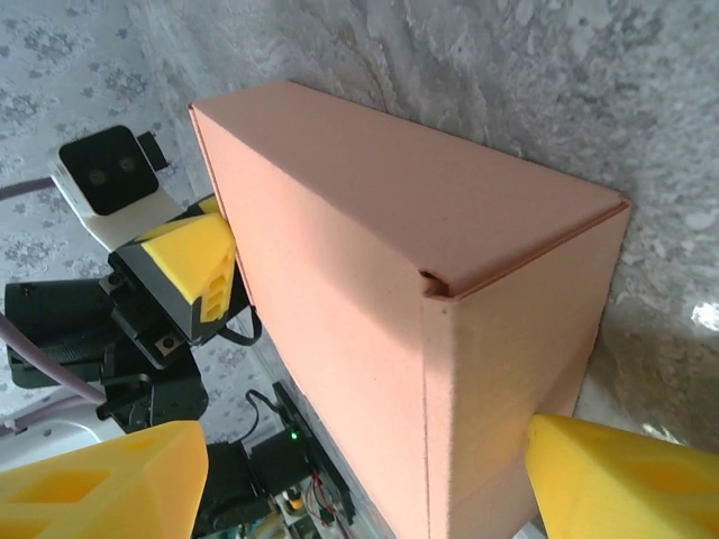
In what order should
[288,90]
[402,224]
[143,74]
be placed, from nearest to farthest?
[402,224] < [288,90] < [143,74]

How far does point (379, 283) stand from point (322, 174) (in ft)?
0.104

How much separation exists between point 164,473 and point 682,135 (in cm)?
9.9

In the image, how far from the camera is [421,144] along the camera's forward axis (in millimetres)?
102

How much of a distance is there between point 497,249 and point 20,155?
66.6 centimetres

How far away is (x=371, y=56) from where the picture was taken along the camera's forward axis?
12.3 centimetres

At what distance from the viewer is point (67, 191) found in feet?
0.768

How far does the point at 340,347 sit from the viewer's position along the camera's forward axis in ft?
0.359

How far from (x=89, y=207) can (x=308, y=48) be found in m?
0.159

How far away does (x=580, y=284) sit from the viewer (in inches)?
2.97

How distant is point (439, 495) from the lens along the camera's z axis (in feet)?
0.293

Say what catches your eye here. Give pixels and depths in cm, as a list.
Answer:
- box (370,280): 7.8 cm

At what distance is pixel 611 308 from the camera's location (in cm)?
8.5

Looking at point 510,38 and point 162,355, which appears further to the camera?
point 162,355

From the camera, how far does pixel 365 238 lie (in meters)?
0.073

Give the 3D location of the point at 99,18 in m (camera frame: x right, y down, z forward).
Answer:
(-0.320, -0.308, 0.531)

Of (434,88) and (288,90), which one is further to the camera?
(288,90)

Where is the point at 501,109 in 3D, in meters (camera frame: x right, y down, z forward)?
(0.029, -0.033, 0.090)
